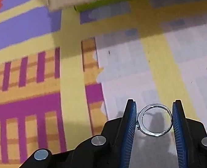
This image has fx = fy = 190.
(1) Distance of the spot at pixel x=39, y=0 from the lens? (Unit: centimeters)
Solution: I'd estimate 26.4 centimeters.
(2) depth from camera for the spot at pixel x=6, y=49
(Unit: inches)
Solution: It's roughly 9.1 inches from the lens.
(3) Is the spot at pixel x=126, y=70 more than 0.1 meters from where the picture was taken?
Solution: Yes
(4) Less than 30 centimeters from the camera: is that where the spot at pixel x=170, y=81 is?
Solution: Yes
